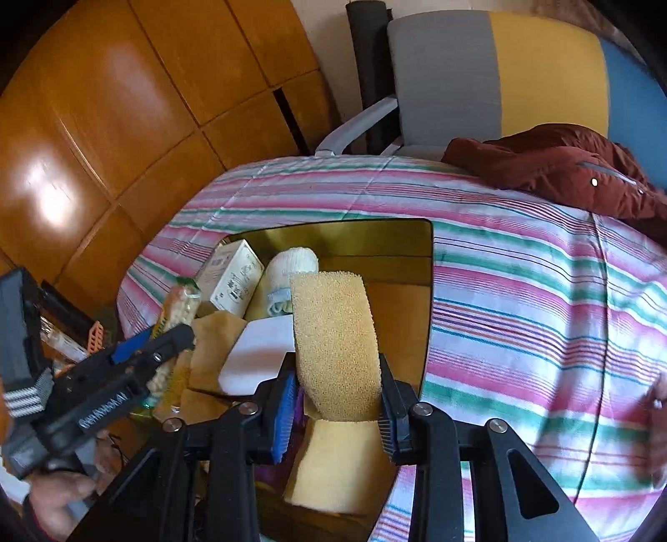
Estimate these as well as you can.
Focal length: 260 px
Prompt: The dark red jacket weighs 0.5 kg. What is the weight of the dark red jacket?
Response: 0.5 kg

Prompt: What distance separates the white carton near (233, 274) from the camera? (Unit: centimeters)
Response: 27.3 cm

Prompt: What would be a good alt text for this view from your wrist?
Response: A black gripper holds a tan sponge above a gold-coloured container of assorted items on a striped cloth.

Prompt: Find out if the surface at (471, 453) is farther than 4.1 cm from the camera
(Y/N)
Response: Y

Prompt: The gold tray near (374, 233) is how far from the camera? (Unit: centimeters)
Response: 25.3 cm

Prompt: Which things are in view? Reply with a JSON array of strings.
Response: ["sponge", "gold-coloured container", "small white box", "striped cloth", "chair", "dark red jacket", "wooden panelling", "black gripper"]

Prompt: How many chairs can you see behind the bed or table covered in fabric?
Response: One

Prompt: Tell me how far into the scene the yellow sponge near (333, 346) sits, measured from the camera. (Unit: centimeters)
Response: 10.3 cm

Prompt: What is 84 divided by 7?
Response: 12

